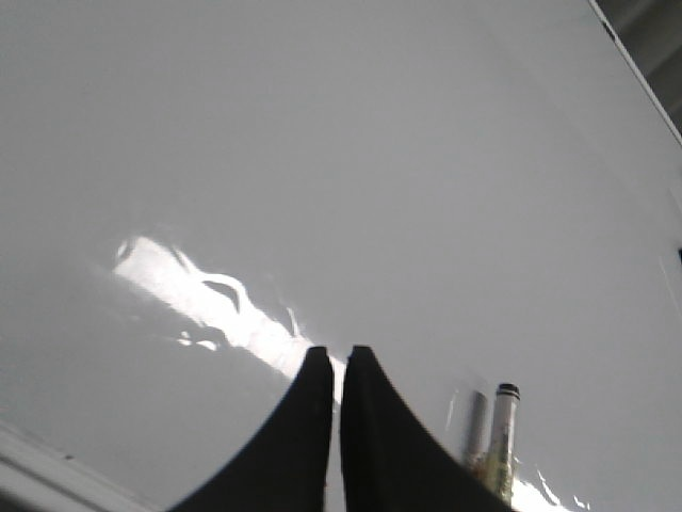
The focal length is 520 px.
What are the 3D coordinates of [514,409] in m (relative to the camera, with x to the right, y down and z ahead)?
(0.111, 0.112, 0.340)

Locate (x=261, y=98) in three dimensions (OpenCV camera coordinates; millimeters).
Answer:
(-47, -79, 306)

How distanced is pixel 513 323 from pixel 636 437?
0.648 ft

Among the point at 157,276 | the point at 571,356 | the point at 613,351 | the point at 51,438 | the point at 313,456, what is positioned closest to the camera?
the point at 313,456

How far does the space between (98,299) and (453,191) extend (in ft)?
0.90

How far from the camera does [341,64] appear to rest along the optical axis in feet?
1.20

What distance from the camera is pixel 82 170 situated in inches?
8.85

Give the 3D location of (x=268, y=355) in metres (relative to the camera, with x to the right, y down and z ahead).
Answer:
(-0.036, 0.059, 0.258)

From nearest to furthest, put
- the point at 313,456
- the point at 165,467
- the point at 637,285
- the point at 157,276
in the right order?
1. the point at 313,456
2. the point at 165,467
3. the point at 157,276
4. the point at 637,285

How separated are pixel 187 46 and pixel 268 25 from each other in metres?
0.07

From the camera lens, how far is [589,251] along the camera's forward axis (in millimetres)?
542

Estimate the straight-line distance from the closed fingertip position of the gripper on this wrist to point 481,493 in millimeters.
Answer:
53

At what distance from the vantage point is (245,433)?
0.24 metres

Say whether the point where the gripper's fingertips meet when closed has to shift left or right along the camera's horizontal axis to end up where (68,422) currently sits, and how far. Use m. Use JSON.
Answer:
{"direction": "left", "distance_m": 0.099}

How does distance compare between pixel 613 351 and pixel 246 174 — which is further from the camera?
pixel 613 351

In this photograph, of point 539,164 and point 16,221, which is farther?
point 539,164

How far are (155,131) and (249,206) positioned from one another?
59 mm

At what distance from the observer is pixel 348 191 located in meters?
0.33

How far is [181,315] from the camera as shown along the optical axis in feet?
0.77

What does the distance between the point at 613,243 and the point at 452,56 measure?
0.29 metres

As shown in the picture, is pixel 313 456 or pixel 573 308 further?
pixel 573 308

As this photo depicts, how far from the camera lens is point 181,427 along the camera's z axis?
8.66 inches

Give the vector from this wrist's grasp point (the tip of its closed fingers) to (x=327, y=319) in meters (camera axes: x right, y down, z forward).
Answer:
(-0.007, 0.014, 0.173)

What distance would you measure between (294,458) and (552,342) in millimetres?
412

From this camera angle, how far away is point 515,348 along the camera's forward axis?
400mm

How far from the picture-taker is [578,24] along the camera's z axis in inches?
29.16

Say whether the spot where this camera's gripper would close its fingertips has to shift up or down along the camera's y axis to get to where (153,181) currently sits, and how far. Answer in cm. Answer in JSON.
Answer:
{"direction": "up", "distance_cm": 5.8}
